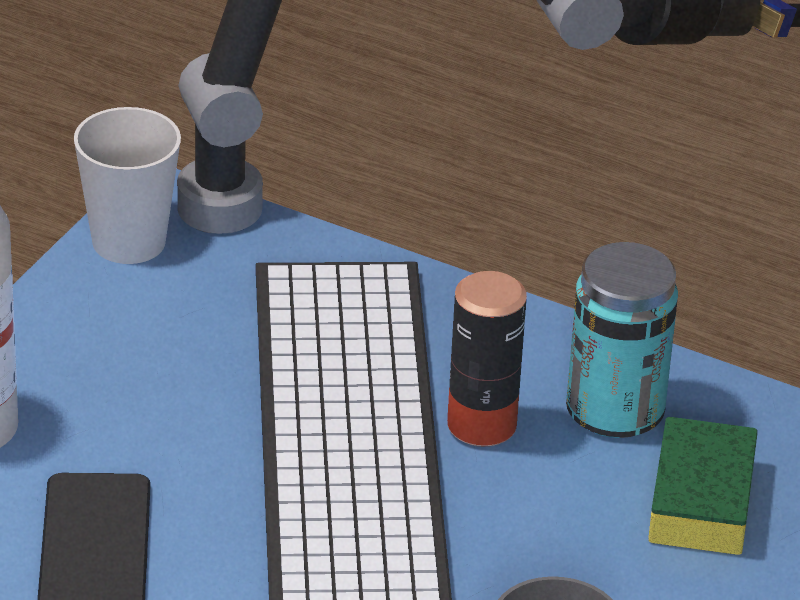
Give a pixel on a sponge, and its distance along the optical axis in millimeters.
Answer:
[703, 485], 2505 millimeters

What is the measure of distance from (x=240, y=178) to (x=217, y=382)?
0.213 metres

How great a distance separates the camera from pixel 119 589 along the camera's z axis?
7.988ft

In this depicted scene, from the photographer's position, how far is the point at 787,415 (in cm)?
262.7

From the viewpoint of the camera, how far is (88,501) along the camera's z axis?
8.225 feet

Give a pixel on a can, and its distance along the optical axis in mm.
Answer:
[486,358], 2525 mm

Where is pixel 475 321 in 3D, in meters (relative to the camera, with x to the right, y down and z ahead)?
(0.055, 0.016, 2.507)

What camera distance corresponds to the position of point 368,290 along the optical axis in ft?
8.864

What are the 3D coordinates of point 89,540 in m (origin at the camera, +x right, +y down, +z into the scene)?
(-0.225, 0.174, 2.474)

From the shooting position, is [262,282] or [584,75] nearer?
[262,282]

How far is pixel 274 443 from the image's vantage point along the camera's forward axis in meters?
2.557

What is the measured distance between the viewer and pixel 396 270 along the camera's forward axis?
107.22 inches

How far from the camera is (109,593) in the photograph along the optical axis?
243.1 centimetres

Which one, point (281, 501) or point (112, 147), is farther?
point (112, 147)

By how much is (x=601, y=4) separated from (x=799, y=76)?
184.2cm

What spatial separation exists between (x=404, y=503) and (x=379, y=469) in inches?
1.64

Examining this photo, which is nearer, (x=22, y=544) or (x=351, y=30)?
(x=22, y=544)

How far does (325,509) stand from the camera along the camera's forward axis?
2497 mm

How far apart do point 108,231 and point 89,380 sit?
150 mm
